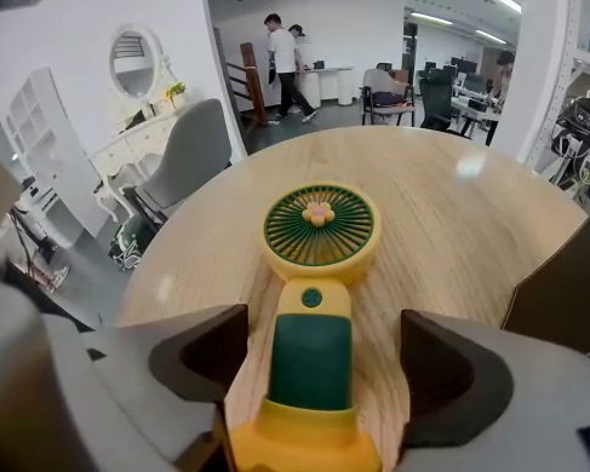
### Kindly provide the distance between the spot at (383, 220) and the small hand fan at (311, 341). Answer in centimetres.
~11.7 centimetres

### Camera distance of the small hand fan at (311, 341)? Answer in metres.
~0.093 metres

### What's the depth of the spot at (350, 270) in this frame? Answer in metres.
~0.111 metres

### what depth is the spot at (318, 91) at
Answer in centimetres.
~308.3 centimetres

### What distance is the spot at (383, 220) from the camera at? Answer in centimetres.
~15.2 centimetres

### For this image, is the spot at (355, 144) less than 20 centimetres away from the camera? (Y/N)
N

